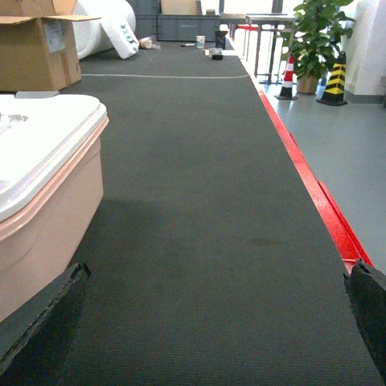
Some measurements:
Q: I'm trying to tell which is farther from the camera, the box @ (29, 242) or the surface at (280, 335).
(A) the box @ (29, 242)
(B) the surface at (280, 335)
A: B
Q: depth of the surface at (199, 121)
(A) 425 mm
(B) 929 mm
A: B
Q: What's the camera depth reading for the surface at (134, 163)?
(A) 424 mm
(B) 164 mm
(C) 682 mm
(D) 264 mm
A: C
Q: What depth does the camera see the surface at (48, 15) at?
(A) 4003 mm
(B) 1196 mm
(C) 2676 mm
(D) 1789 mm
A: B
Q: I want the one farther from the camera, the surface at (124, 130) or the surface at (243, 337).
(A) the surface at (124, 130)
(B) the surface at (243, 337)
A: A
